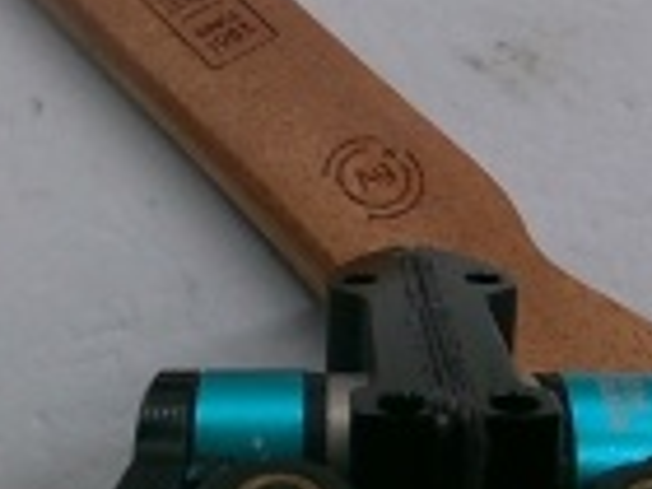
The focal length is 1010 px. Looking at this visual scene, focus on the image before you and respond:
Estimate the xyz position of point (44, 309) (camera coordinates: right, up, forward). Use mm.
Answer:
(-32, -7, 114)

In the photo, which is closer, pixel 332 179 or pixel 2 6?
pixel 332 179

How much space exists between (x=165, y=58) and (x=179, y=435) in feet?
0.200

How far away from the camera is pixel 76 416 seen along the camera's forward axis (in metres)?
0.107

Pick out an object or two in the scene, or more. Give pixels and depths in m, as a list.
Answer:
- spatula [328,151]: 0.109 m

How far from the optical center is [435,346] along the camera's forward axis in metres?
0.083

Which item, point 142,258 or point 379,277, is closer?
point 379,277

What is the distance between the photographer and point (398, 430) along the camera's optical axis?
74mm

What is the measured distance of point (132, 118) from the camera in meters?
0.130

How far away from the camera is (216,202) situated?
125mm

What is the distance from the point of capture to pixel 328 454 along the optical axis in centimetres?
7.9

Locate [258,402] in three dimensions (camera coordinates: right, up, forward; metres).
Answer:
(-0.006, -0.013, 0.082)

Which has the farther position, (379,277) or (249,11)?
(249,11)

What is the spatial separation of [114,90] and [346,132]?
0.038 metres

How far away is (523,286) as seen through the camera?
0.335 ft

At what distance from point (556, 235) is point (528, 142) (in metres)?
0.015

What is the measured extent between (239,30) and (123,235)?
0.028 metres

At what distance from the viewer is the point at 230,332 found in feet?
0.369
